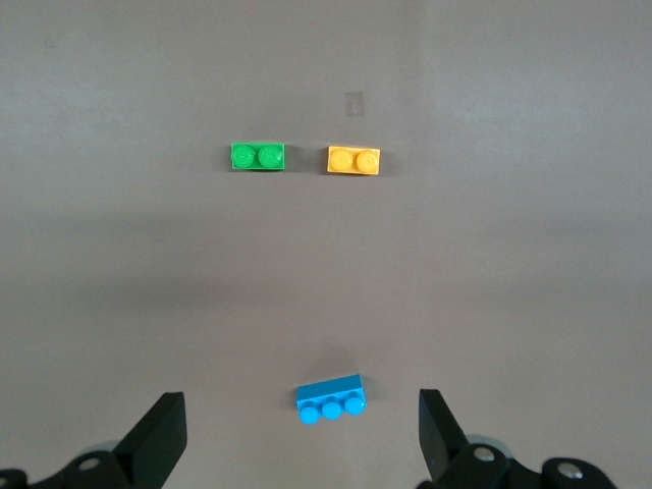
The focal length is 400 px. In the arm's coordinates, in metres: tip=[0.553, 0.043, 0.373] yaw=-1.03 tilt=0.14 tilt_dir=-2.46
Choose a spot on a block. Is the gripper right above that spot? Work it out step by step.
Block: pixel (329, 397)
Spot straight below the gripper: (315, 230)
Offset right in the picture ≈ 0.015 m
Offset up in the picture ≈ -0.228 m
Picture right, in the arm's axes = (cos(yaw), sin(yaw)) = (cos(-1.03), sin(-1.03)) = (0.515, -0.857)
Picture up, in the arm's axes = (-sin(yaw), cos(yaw)) = (0.857, 0.515)
Move = offset right × picture right + offset up × picture up = 0.015 × (0.515, -0.857) + (-0.228) × (0.857, 0.515) = (-0.188, -0.130) m
Target = tip + move = (0.553, 0.043) + (-0.188, -0.130) = (0.365, -0.087) m
Length of the move = √((-0.188)² + (-0.130)²) = 0.229 m
Lined up (within 0.02 m)? 0.229 ≥ 0.02, so no
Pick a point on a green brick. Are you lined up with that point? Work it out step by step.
Green brick: pixel (248, 155)
Spot straight below the gripper: (315, 230)
Offset right in the picture ≈ -0.076 m
Offset up in the picture ≈ 0.101 m
Picture right, in the arm's axes = (cos(yaw), sin(yaw)) = (cos(-1.03), sin(-1.03)) = (0.515, -0.857)
Picture up, in the arm's axes = (-sin(yaw), cos(yaw)) = (0.857, 0.515)
Move = offset right × picture right + offset up × picture up = -0.076 × (0.515, -0.857) + 0.101 × (0.857, 0.515) = (0.047, 0.117) m
Target = tip + move = (0.553, 0.043) + (0.047, 0.117) = (0.600, 0.160) m
Length of the move = √(0.047² + 0.117²) = 0.126 m
Lined up (within 0.02 m)? 0.126 ≥ 0.02, so no
